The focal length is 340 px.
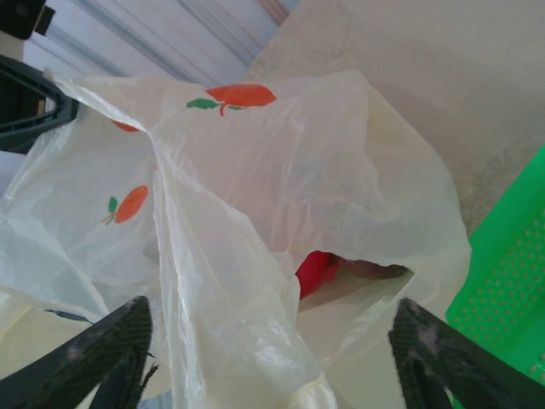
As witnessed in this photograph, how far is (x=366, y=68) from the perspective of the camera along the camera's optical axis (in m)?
0.45

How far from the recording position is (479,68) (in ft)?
1.11

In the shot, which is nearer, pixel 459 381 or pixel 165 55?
pixel 459 381

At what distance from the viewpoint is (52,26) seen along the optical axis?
1.846 ft

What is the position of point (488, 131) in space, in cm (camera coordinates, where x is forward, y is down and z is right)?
(31.0, -6.6, 20.3)

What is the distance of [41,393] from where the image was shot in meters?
0.06

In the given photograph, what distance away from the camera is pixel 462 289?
0.639 ft

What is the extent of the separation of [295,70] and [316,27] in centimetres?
8.2

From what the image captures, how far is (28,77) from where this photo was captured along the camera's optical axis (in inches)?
8.81

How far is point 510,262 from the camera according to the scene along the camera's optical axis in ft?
0.66

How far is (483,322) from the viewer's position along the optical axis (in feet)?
0.71

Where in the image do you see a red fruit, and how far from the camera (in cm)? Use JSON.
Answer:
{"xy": [317, 271], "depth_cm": 30.4}

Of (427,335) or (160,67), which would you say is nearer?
(427,335)

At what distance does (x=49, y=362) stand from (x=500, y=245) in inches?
8.57

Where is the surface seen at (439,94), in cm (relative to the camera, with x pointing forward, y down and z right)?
(35.9, -11.7, 18.2)

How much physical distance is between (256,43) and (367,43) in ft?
1.06

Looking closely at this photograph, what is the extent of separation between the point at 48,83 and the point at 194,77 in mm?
516

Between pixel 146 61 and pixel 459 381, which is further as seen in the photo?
pixel 146 61
